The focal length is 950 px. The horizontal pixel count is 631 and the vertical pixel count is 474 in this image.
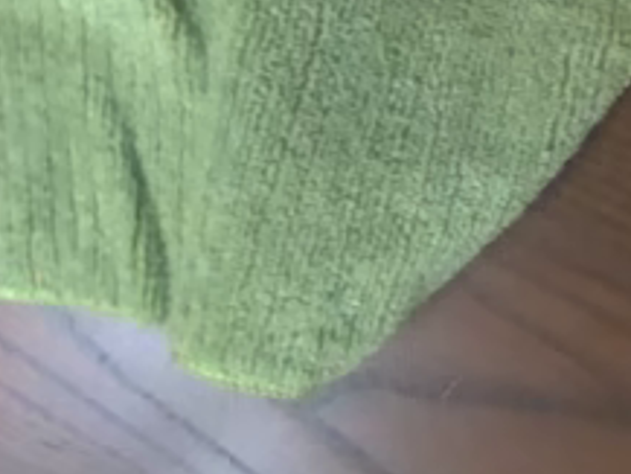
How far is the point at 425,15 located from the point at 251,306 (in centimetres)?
9.8

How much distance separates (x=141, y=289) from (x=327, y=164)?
7.2 cm

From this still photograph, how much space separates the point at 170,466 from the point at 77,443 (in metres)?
0.032

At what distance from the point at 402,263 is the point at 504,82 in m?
0.058

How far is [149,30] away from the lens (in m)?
0.272

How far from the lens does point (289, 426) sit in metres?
0.295

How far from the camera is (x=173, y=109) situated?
27.9 centimetres

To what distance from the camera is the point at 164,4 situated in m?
0.266

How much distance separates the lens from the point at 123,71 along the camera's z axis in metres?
0.280

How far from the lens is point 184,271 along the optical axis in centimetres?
28.7

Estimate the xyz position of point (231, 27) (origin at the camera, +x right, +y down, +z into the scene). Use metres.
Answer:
(-0.023, -0.058, 0.264)

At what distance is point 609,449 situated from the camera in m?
0.270

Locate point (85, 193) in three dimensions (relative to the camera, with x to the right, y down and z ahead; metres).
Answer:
(-0.068, -0.013, 0.292)

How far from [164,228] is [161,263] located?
0.011 m

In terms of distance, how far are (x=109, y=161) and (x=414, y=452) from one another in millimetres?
126

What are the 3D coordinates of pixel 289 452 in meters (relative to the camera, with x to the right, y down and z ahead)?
(-0.007, 0.067, 0.297)

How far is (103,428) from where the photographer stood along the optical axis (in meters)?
0.313

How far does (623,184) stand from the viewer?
9.87 inches
